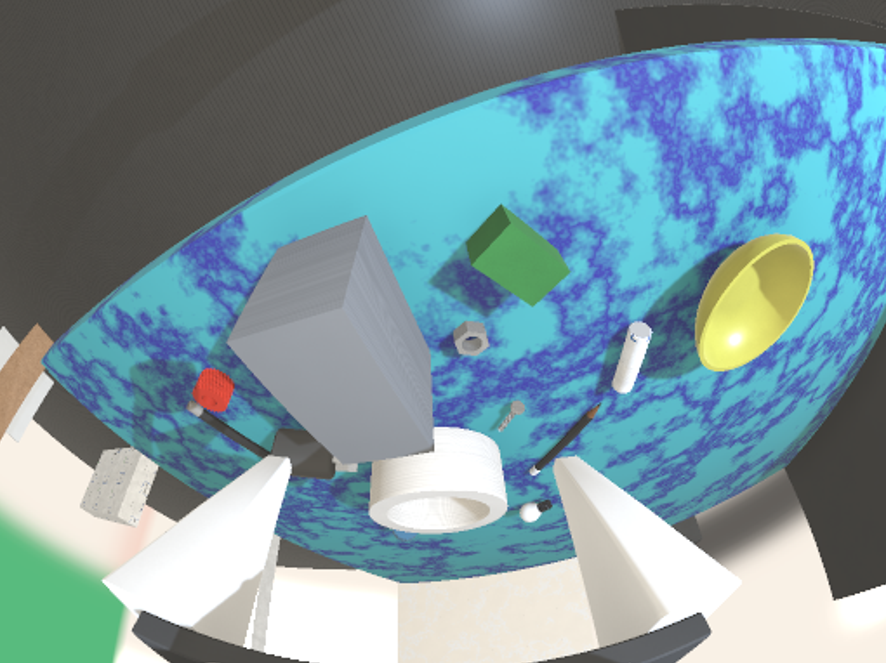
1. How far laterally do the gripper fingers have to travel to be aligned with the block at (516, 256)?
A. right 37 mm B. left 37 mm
A
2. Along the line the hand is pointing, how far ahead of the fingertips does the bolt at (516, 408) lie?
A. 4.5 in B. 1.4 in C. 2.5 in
A
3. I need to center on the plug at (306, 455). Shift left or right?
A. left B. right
A
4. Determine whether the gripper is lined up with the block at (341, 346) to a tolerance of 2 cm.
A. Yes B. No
B
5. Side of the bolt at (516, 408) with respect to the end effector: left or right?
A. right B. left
A
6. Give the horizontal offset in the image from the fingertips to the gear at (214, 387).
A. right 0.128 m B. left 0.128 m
B
